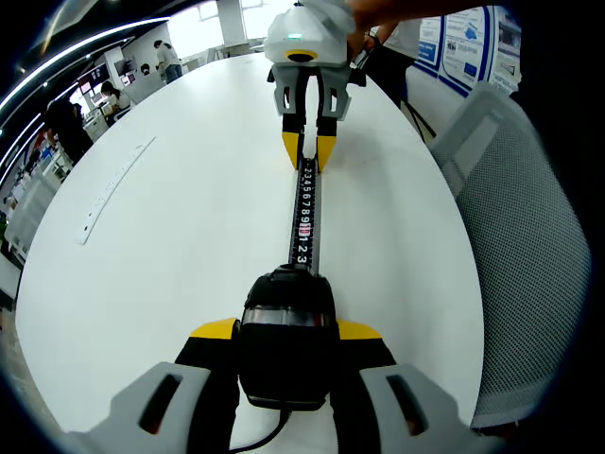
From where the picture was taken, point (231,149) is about 279 millimetres away.
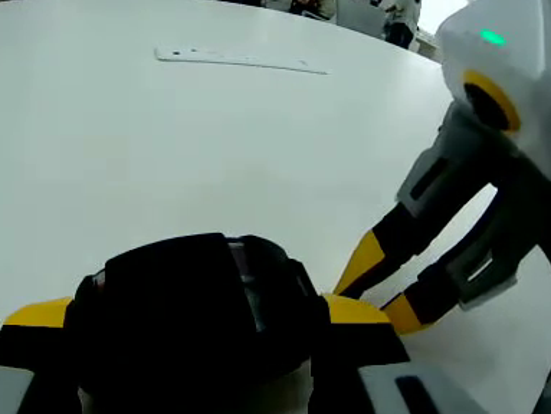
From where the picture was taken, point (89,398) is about 96 millimetres away.
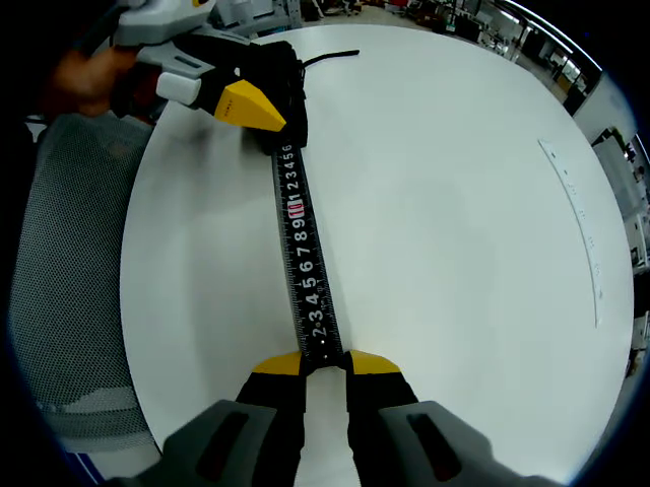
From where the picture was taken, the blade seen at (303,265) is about 120 millimetres away.
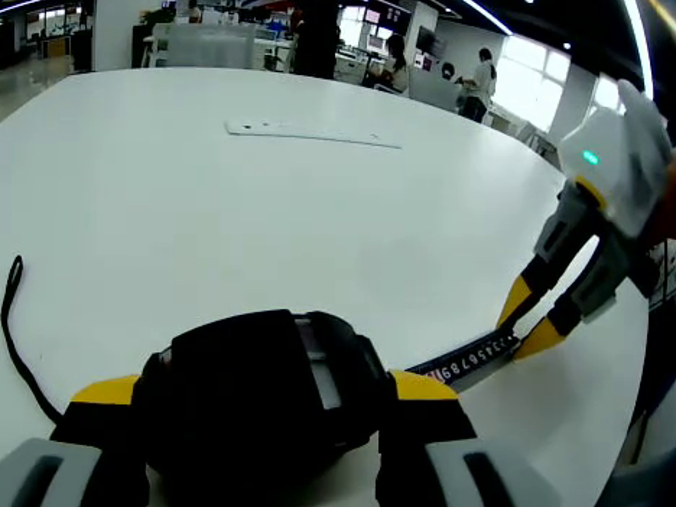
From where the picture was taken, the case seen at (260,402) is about 65 millimetres away.
